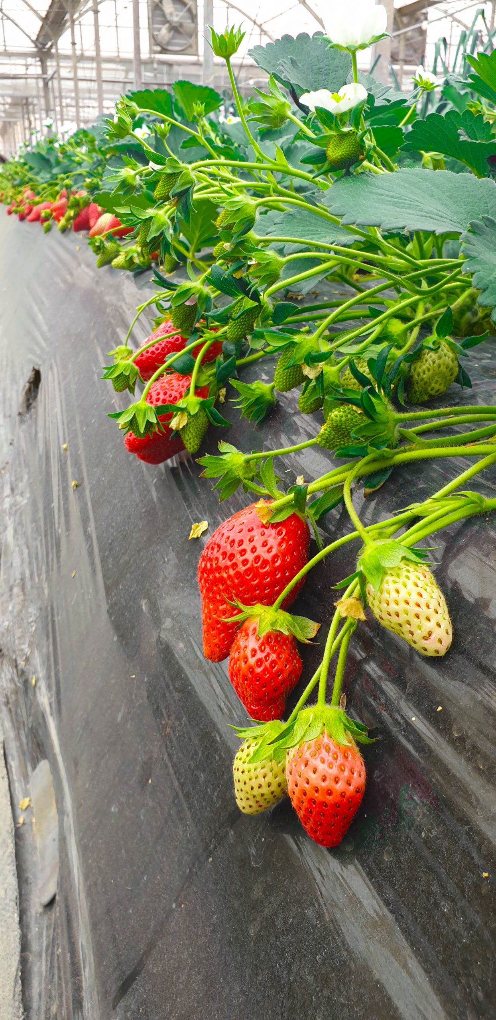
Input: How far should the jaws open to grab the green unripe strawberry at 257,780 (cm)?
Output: Approximately 1.7 centimetres
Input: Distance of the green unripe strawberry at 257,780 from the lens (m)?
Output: Approximately 0.327 metres
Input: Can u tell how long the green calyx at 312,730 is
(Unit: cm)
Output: Approximately 3.4 centimetres
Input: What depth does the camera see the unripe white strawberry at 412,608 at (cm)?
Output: Approximately 29.2 centimetres
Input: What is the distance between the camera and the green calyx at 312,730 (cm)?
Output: Approximately 30.6 centimetres
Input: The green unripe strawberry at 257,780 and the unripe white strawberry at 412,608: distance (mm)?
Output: Approximately 83 millimetres
